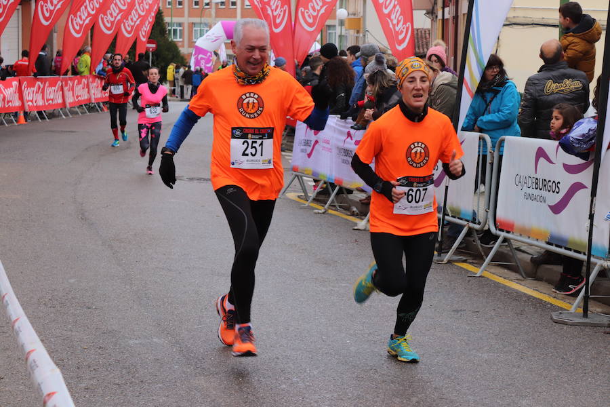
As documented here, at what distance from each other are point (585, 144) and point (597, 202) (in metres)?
0.45

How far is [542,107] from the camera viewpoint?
909 centimetres

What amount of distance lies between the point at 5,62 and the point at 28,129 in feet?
61.0

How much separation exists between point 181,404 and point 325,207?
24.9 ft

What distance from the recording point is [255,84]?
5.64 metres

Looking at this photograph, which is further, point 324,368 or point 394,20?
point 394,20

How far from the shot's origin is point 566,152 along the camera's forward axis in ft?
24.2

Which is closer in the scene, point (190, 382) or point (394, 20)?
point (190, 382)

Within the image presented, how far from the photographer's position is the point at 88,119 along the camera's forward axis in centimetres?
2869

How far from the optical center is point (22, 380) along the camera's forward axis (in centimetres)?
509

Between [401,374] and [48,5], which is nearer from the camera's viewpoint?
[401,374]

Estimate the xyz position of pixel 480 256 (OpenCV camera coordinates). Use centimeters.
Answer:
(179, 54, 938)

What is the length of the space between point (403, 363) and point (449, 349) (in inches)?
18.5

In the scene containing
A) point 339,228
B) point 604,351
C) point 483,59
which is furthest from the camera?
point 339,228

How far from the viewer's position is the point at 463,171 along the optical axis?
18.8 feet

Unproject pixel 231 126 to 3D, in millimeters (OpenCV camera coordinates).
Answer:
(-449, -470, 5625)

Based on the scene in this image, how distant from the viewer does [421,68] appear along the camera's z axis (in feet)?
18.1

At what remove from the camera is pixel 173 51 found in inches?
2665

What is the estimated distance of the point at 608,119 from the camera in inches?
266

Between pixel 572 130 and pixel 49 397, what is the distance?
18.6ft

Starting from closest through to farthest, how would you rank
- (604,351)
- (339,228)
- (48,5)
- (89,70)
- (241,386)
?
(241,386)
(604,351)
(339,228)
(48,5)
(89,70)

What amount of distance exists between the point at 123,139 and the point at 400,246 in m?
16.9

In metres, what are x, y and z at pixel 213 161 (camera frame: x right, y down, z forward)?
(-0.57, -0.27, 5.80)
